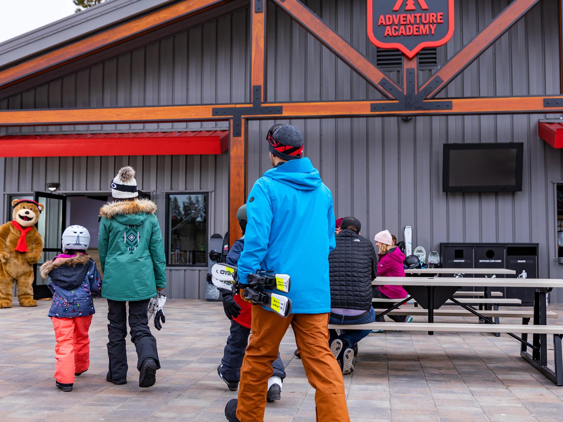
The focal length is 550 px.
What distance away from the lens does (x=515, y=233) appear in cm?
1004

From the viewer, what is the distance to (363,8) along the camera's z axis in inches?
428

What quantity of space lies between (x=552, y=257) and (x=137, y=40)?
29.0 feet

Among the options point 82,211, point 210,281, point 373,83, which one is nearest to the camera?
point 210,281

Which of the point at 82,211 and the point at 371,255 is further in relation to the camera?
the point at 82,211

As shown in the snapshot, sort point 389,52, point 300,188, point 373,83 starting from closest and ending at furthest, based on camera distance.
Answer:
1. point 300,188
2. point 373,83
3. point 389,52

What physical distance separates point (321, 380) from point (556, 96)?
743 cm

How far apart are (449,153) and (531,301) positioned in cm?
300

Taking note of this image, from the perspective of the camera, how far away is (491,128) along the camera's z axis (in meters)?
10.2

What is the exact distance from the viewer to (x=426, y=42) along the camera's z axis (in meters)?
8.63

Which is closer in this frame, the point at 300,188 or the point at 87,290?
the point at 300,188

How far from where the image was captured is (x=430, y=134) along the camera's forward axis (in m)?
10.4

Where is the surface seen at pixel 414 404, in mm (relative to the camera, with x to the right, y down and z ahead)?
(873, 1269, 3607)

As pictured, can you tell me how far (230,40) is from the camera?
36.7ft

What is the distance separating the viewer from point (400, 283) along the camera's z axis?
15.6 feet

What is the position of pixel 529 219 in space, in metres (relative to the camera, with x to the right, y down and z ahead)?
(4.55, 0.15, 10.02)

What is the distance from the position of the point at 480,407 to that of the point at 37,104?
10.9 meters

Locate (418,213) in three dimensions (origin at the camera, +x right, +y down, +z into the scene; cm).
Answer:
(257, 4, 1034)

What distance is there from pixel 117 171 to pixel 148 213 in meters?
7.45

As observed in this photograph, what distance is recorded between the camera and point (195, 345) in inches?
228

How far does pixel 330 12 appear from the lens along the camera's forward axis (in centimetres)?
1101

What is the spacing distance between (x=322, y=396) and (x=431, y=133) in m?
8.58

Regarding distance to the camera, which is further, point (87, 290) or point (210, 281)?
point (87, 290)
